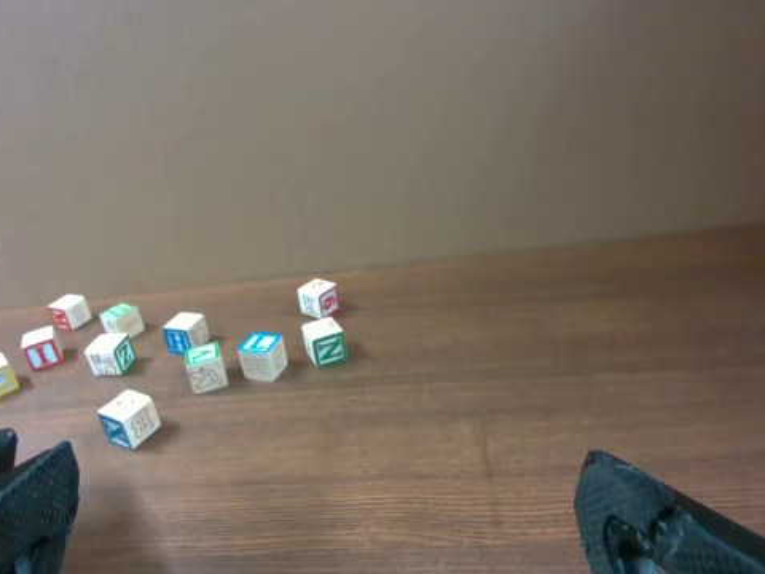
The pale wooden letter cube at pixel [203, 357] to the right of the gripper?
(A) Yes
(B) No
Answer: B
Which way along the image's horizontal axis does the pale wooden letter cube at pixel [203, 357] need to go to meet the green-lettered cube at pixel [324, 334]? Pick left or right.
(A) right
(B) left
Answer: A
